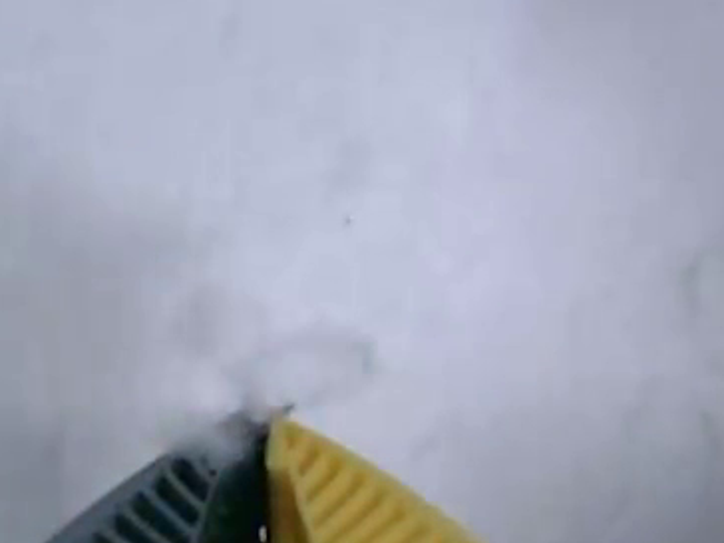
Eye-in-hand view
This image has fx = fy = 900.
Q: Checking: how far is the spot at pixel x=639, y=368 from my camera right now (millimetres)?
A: 173 millimetres.
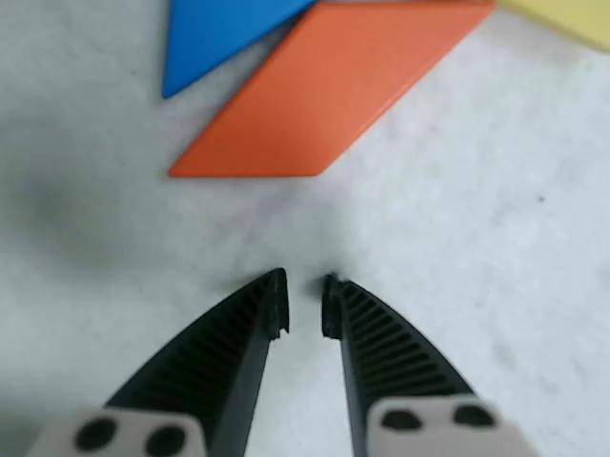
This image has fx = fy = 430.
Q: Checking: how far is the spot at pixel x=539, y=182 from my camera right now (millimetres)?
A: 107 millimetres.
